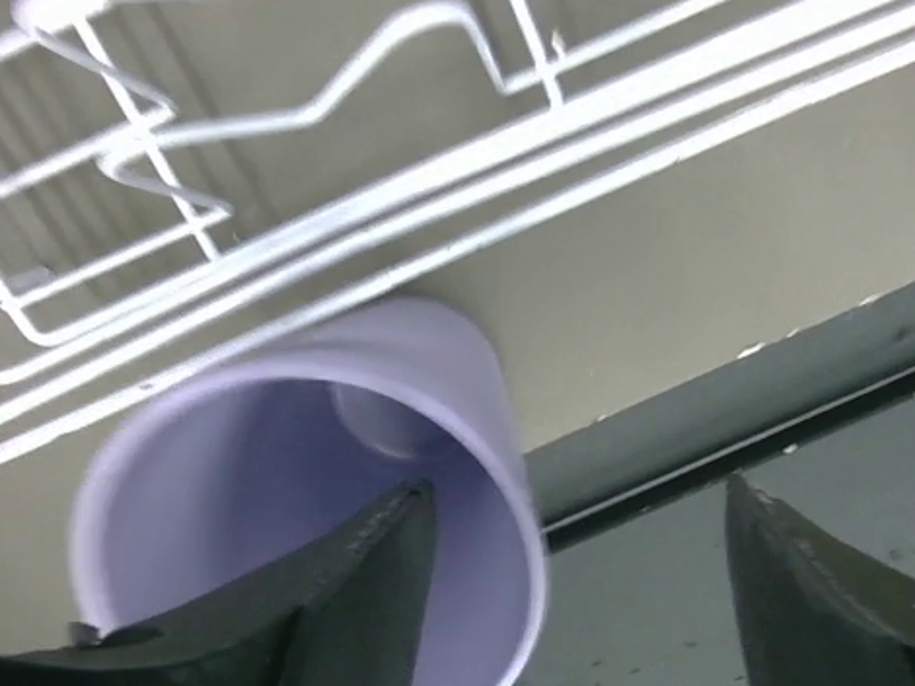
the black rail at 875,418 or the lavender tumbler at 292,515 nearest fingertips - the lavender tumbler
